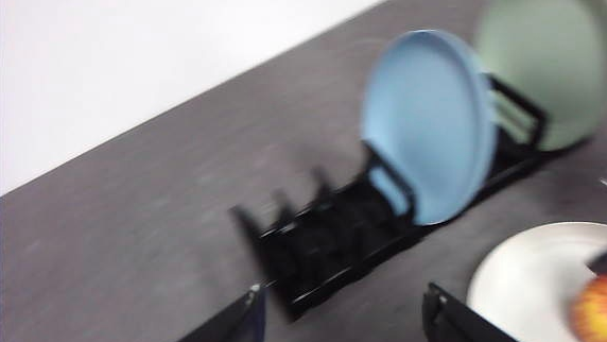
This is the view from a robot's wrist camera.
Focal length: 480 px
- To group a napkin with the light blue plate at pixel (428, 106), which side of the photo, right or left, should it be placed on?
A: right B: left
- A
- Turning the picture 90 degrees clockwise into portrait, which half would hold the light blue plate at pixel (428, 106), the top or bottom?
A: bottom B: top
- A
